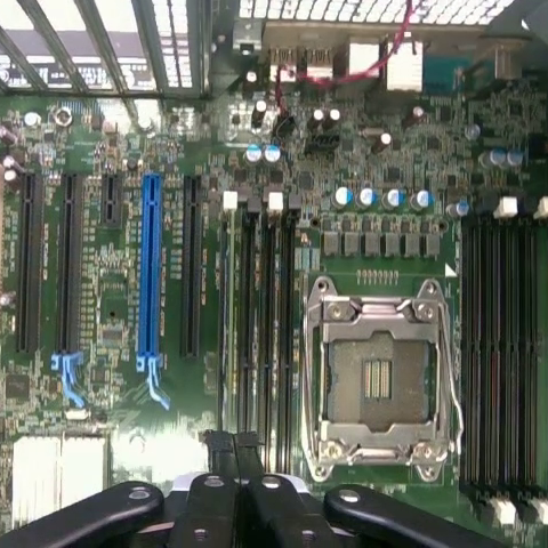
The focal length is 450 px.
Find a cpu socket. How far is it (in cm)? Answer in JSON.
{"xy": [377, 376], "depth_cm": 22.7}
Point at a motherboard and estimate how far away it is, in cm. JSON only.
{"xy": [281, 267], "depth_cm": 23.0}
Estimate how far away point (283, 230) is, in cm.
22.8
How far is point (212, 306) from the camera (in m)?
0.23
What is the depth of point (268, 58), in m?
0.22
